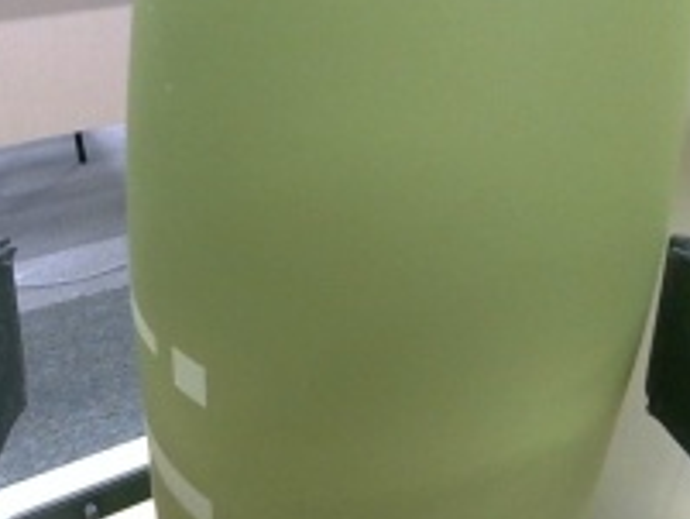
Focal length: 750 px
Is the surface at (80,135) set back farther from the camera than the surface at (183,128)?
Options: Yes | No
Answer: Yes
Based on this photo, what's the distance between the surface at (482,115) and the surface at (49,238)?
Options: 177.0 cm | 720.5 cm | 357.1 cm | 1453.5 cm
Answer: 177.0 cm
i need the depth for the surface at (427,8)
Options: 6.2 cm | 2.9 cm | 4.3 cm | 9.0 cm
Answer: 6.2 cm
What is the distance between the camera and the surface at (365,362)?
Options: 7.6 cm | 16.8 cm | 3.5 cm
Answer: 7.6 cm
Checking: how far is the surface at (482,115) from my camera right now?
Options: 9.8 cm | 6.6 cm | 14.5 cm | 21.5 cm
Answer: 6.6 cm
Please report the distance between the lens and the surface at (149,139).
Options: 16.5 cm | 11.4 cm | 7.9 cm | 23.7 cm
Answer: 7.9 cm
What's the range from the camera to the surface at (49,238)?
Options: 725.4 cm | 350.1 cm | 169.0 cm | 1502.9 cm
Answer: 169.0 cm
